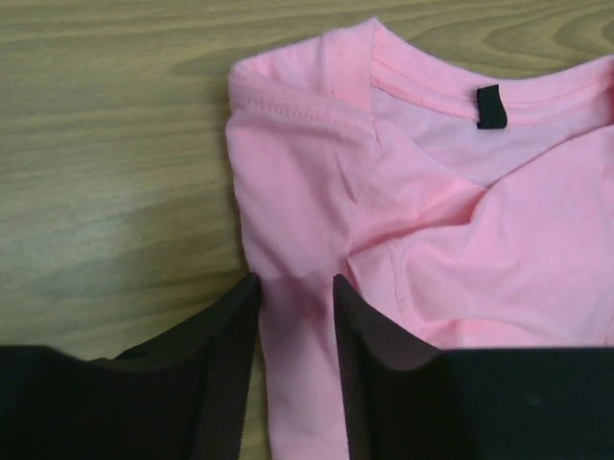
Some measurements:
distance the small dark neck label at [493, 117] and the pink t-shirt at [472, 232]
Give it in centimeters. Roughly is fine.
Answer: Roughly 6 cm.
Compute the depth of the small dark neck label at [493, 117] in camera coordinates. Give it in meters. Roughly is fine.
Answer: The depth is 0.18 m.
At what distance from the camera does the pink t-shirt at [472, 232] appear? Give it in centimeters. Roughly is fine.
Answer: Approximately 17 cm.
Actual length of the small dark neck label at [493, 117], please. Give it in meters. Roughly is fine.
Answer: I'd put the small dark neck label at [493, 117] at 0.02 m.
